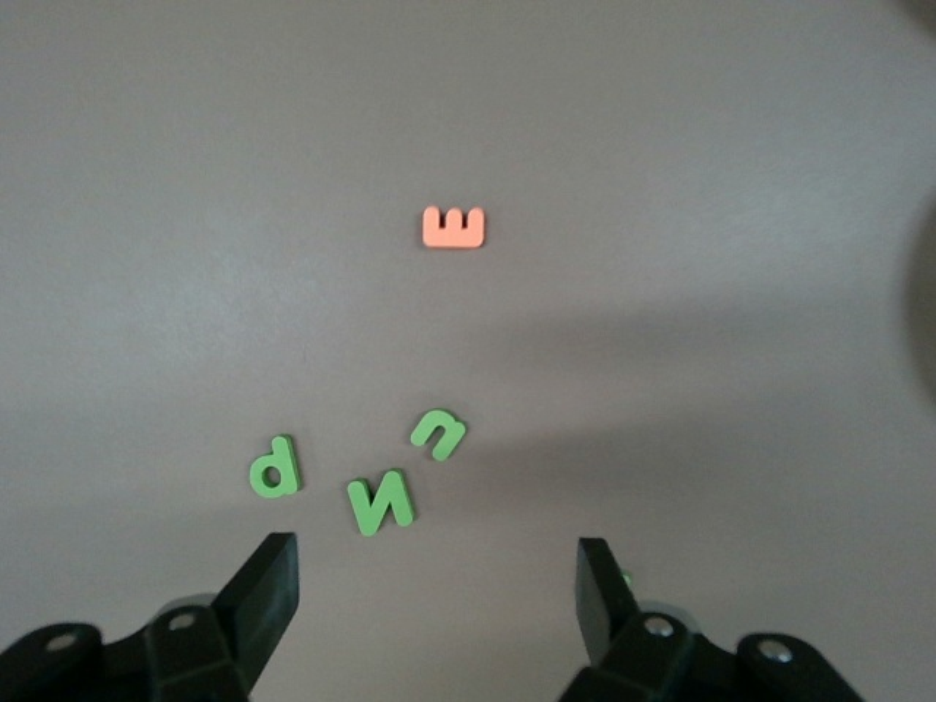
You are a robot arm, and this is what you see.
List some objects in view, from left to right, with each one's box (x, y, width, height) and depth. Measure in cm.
- green letter: [250, 434, 51, 65]; 30.6 cm
- green letter: [347, 469, 67, 68]; 30.9 cm
- green letter: [411, 410, 56, 52]; 30.7 cm
- orange letter: [423, 206, 63, 43]; 29.9 cm

